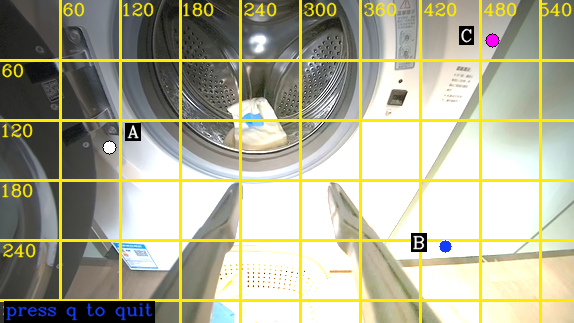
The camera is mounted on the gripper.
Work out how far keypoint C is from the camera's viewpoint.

approx. 9.3 inches

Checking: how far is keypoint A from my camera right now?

approx. 12.6 inches

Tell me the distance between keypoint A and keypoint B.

approx. 28.1 inches

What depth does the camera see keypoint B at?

approx. 20.2 inches

